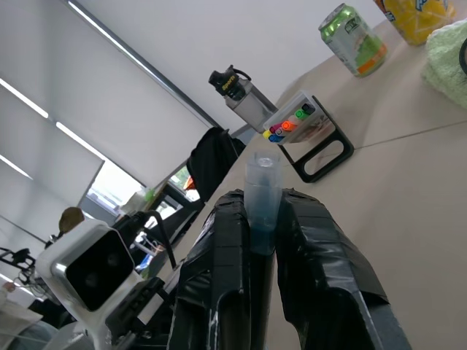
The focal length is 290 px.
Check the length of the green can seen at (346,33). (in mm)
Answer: 111 mm
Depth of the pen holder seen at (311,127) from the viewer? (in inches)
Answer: 15.3 in
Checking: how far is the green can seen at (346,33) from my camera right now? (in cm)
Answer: 43.1 cm
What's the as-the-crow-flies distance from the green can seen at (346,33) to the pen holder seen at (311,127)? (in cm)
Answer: 16.9 cm
